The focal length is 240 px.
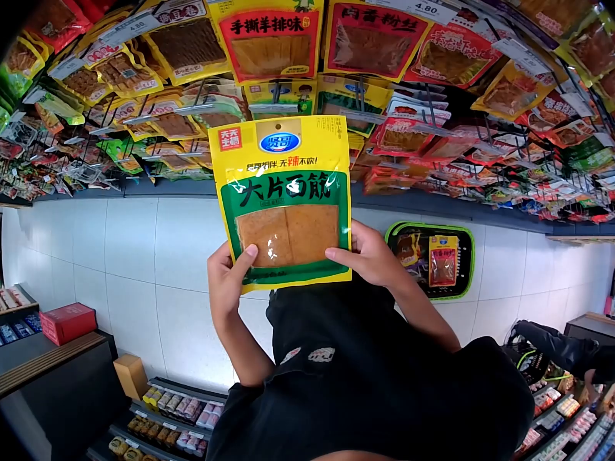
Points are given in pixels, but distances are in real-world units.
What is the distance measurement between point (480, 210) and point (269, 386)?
164.6 centimetres

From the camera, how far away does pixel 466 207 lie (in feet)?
4.226

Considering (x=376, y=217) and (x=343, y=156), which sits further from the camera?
(x=376, y=217)

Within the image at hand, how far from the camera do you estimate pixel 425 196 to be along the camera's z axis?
49.82 inches

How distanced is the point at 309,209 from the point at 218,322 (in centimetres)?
22.3

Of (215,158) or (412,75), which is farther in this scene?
(412,75)

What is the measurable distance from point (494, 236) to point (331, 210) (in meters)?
1.799

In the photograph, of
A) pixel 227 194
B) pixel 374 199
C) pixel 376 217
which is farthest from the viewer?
pixel 376 217

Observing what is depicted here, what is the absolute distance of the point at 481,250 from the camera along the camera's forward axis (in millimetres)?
1426

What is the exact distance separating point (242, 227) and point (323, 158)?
15.0 cm

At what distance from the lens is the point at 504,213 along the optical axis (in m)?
1.297

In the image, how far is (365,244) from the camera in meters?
0.334

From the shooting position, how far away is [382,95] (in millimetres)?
504

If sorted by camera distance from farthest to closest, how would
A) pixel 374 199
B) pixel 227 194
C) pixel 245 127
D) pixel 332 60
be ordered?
pixel 374 199 > pixel 332 60 > pixel 227 194 > pixel 245 127

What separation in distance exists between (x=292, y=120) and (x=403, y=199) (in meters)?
1.174

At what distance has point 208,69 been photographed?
414mm

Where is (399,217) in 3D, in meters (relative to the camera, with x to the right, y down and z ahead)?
(0.595, -0.090, 1.466)

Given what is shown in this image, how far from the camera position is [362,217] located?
5.074ft

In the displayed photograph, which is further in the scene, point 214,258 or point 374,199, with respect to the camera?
point 374,199

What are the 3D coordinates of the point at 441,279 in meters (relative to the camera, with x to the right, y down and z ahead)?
(0.689, 0.249, 1.068)

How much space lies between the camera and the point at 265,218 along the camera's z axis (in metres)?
0.335

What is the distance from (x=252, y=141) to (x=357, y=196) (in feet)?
3.692

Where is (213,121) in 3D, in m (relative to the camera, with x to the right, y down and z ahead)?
(-0.270, -0.311, 0.588)
